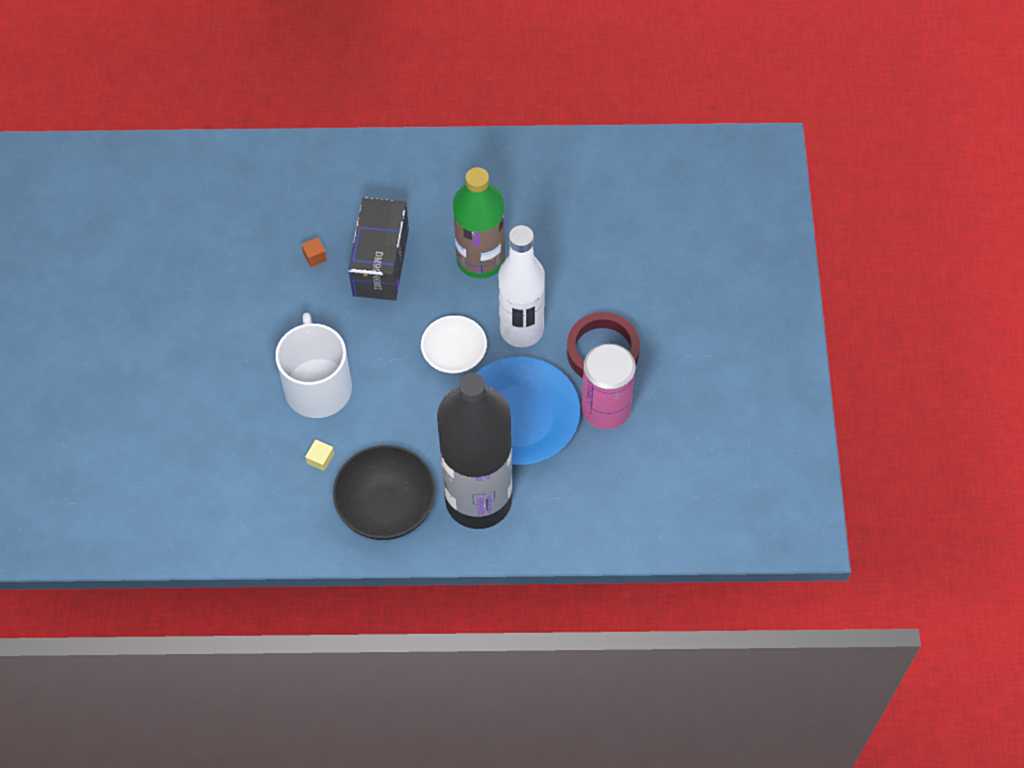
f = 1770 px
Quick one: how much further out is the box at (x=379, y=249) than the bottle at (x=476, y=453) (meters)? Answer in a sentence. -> Seen from the camera, the box at (x=379, y=249) lies further off than the bottle at (x=476, y=453) by about 0.32 meters.
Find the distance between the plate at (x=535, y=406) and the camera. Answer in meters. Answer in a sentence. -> Relative to the camera, the plate at (x=535, y=406) sits at a depth of 2.36 meters.
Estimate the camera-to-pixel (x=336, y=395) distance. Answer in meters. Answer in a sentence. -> From the viewpoint of this photo, pixel (x=336, y=395) is 2.33 meters away.
